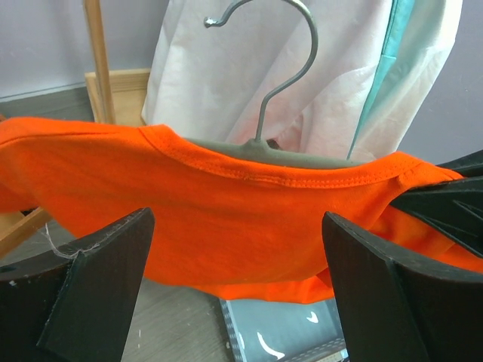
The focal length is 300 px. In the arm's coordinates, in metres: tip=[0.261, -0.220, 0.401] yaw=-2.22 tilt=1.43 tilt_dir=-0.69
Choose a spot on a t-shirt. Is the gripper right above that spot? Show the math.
T-shirt: pixel (238, 228)
Going straight down, the gripper lands at: (177, 313)
Offset right in the picture ≈ 0.021 m
Offset up in the picture ≈ 0.029 m
Picture right, in the arm's axes = (cos(yaw), sin(yaw)) = (cos(-2.22), sin(-2.22)) = (-0.605, -0.797)
Picture up, in the arm's axes = (-sin(yaw), cos(yaw)) = (0.797, -0.605)
Move = offset right × picture right + offset up × picture up = 0.021 × (-0.605, -0.797) + 0.029 × (0.797, -0.605) = (0.010, -0.034) m
Target = tip + move = (0.261, -0.220) + (0.010, -0.034) = (0.271, -0.254) m
Distance to move = √(0.010² + (-0.034)²) = 0.035 m
Lined up (within 0.02 m)? 0.035 ≥ 0.02, so no
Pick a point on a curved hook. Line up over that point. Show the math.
Curved hook: pixel (277, 90)
Going straight down, the gripper lands at: (177, 313)
Offset right in the picture ≈ 0.064 m
Offset up in the picture ≈ 0.200 m
Picture right, in the arm's axes = (cos(yaw), sin(yaw)) = (cos(-2.22), sin(-2.22)) = (-0.605, -0.797)
Picture up, in the arm's axes = (-sin(yaw), cos(yaw)) = (0.797, -0.605)
Move = offset right × picture right + offset up × picture up = 0.064 × (-0.605, -0.797) + 0.200 × (0.797, -0.605) = (0.121, -0.172) m
Target = tip + move = (0.261, -0.220) + (0.121, -0.172) = (0.382, -0.392) m
Distance to move = √(0.121² + (-0.172)²) = 0.210 m
Already lined up (within 0.02 m)? 0.210 ≥ 0.02, so no
